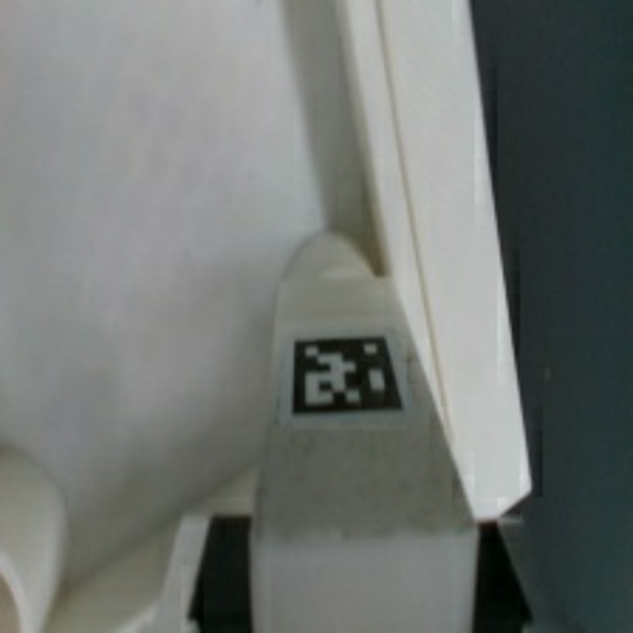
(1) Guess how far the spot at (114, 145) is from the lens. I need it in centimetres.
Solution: 13.3 cm
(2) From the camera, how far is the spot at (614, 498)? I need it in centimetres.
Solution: 17.3 cm
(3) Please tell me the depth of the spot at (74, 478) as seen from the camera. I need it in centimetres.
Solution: 15.1 cm
